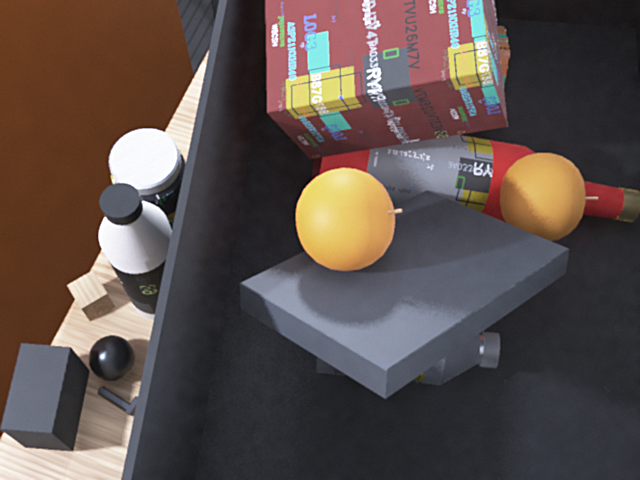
the depth at point (x=465, y=197) in millimeters?
Roughly 774 mm

Depth of the hex key at (x=118, y=400) from the viewer in millimeters?
Roughly 762 mm

How far apart are the hex key at (x=118, y=400) and the block at (x=46, y=397) in real space, point to point in millimeters?
Roughly 73 mm

Quick check: how far is point (x=530, y=19) from the ball at (x=111, y=358) in millimeters?
Roughly 562 mm

What is the distance between the camera and point (x=233, y=452) in millimeters?
Roughly 745 mm

